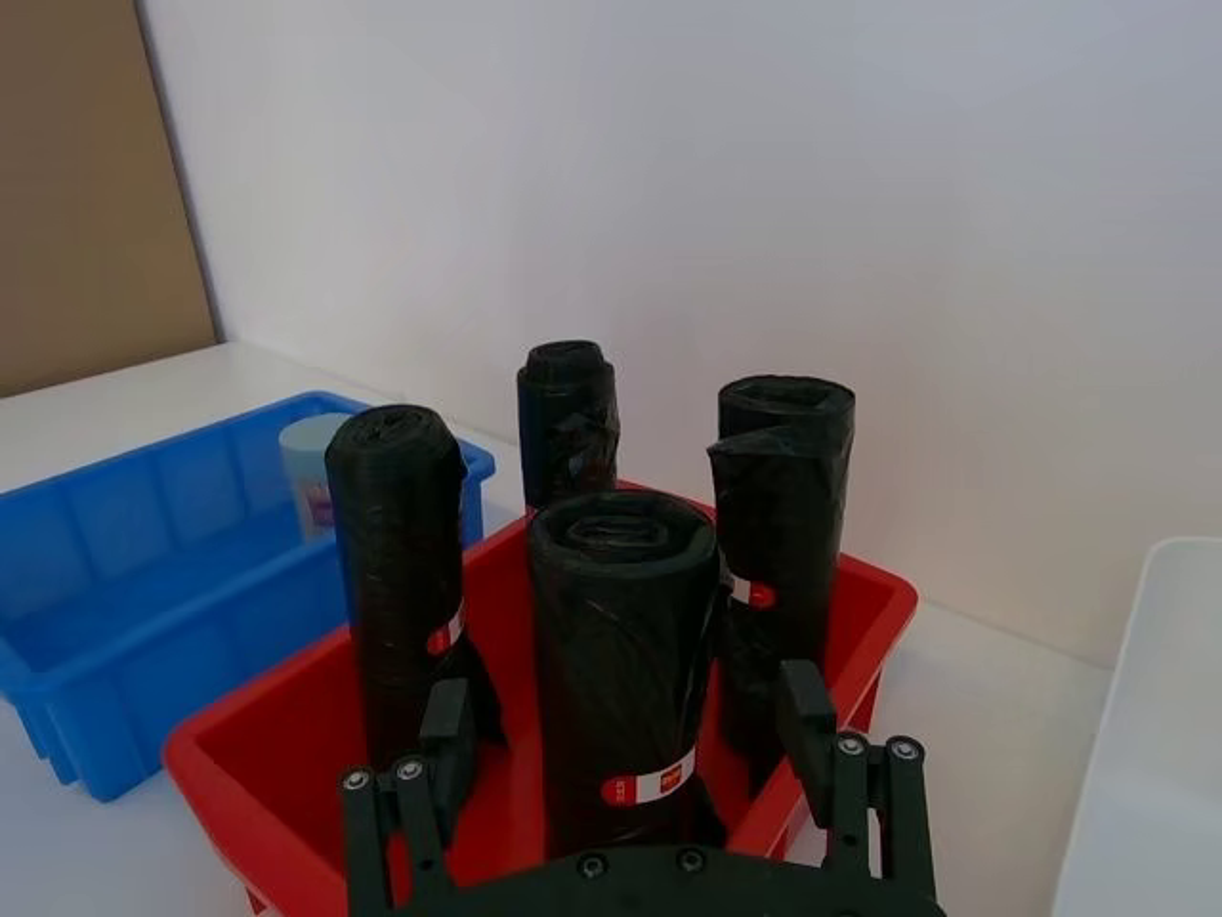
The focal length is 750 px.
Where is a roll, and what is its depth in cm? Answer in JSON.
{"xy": [625, 564], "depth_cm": 17.5}
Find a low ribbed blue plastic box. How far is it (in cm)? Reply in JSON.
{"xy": [159, 574], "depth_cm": 43.6}
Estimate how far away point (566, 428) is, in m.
0.300
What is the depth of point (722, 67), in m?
0.382
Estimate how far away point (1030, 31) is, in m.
0.297
